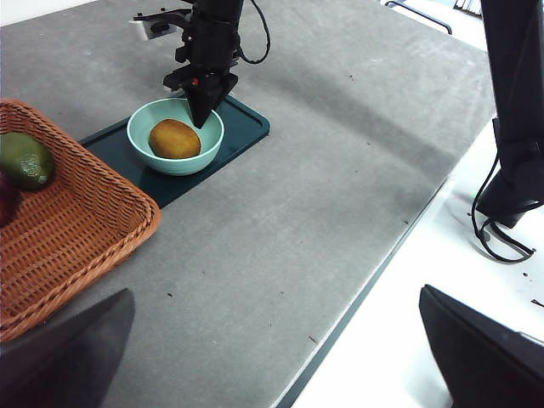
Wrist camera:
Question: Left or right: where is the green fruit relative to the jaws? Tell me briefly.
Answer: Hmm, left.

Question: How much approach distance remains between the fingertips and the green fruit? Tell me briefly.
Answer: Roughly 31.6 centimeters ahead of the tips.

